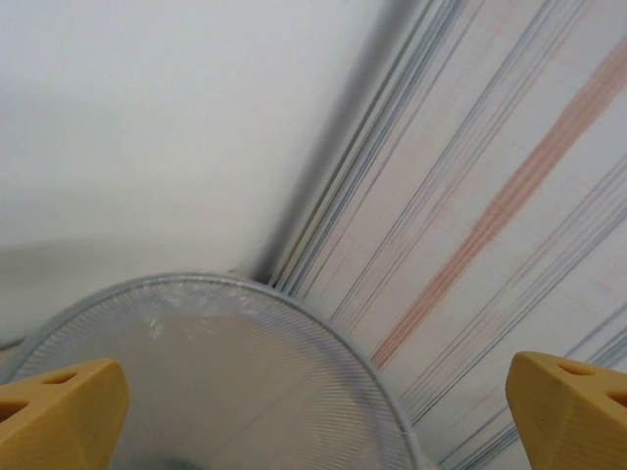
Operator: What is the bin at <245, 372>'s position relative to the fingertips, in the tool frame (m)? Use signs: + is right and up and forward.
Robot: [-0.063, -0.205, 0.195]
